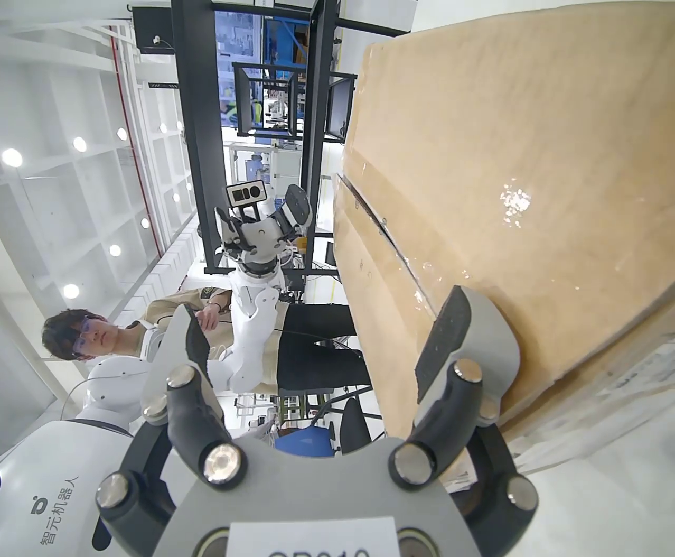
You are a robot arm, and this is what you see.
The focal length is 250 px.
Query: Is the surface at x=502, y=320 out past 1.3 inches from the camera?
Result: yes
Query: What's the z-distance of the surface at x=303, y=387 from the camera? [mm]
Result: 965
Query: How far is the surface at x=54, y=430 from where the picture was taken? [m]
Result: 0.331
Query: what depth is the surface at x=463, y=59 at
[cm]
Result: 10.6
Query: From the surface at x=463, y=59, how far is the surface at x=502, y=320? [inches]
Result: 4.4
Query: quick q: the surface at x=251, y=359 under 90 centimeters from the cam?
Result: yes
